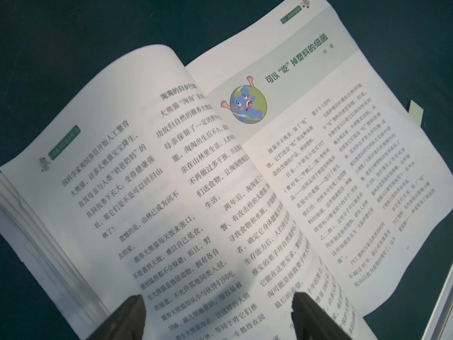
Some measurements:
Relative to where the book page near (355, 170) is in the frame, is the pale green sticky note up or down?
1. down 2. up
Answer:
2.
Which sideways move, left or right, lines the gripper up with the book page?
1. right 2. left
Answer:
1.
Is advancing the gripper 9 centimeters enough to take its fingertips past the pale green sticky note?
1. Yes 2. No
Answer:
2.
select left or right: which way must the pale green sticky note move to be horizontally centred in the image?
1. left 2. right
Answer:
1.
